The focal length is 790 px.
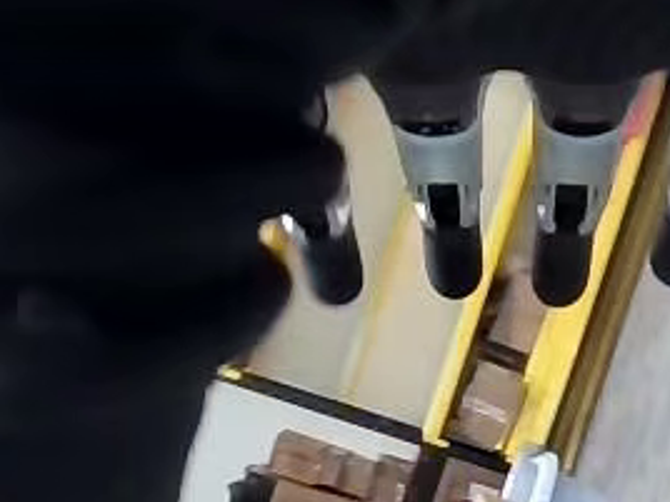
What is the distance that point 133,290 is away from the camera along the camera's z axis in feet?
0.236

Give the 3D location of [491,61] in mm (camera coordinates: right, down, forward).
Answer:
(19, -23, 101)

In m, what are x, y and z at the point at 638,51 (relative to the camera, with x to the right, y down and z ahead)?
(0.036, -0.023, 0.095)

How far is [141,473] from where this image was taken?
102mm

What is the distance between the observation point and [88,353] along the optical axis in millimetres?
71

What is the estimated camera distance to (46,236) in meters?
0.068

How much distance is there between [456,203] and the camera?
198 millimetres

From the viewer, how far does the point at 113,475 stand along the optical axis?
0.099 m

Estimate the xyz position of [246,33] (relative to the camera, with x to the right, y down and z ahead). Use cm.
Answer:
(-0.7, -1.7, 7.1)

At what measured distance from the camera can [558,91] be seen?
0.391 feet

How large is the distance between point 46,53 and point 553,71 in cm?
6.0

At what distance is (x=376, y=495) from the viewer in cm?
264.5

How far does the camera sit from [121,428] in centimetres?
8.1
